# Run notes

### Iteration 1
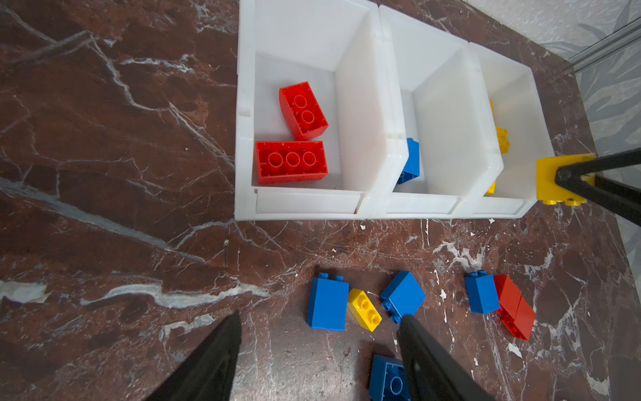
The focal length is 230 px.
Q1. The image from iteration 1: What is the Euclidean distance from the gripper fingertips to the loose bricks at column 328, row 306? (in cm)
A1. Roughly 11 centimetres.


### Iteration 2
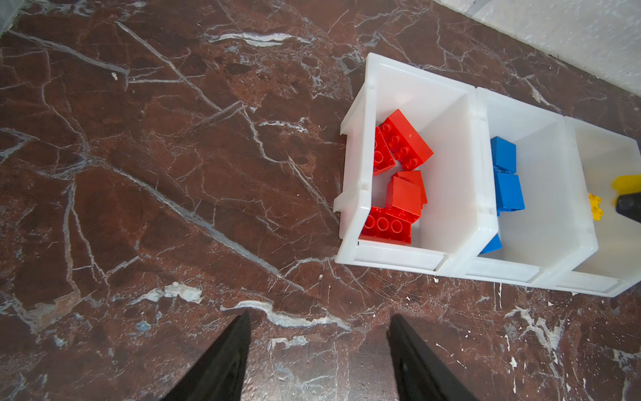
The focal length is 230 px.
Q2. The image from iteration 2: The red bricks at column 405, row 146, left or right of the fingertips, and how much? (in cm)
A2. 10 centimetres to the right.

